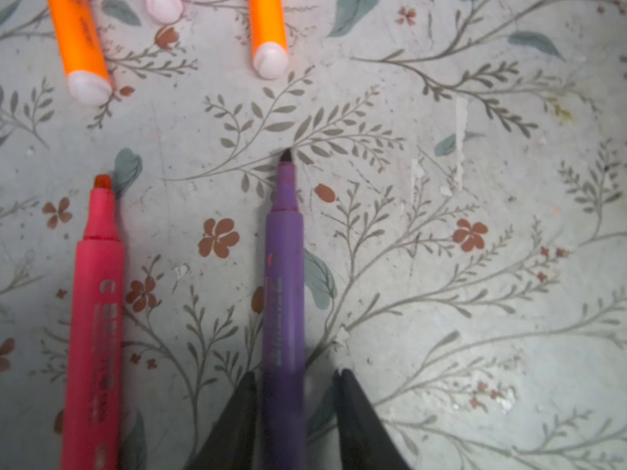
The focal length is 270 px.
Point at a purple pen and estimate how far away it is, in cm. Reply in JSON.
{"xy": [283, 360], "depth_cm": 9.0}
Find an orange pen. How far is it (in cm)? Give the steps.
Position in the image: (265, 48)
Opposite edges: (251, 39), (286, 37)
Apparent span = √((286 − 251)² + (39 − 37)²) = 35 px
True span ≈ 1.5 cm
Distance from the camera = focal length × true span / apparent span = 270 × 1.5 / 35 = 11.6 cm
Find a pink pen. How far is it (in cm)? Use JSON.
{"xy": [92, 398], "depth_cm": 8.9}
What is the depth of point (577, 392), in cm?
10.1
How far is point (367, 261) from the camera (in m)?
0.108
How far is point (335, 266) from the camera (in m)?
0.108
